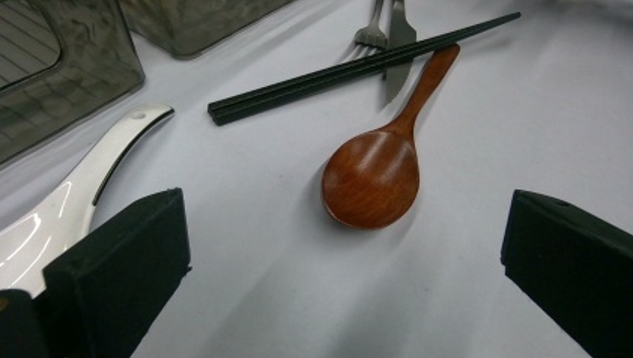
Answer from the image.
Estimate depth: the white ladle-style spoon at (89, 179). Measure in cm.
13.1 centimeters
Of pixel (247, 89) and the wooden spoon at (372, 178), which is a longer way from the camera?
Pixel (247, 89)
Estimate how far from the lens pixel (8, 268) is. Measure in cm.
11.2 centimeters
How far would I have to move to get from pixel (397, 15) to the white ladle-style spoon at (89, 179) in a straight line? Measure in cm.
23.9 centimeters
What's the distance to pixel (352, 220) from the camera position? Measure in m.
0.129 meters
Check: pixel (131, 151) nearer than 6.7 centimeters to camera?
No
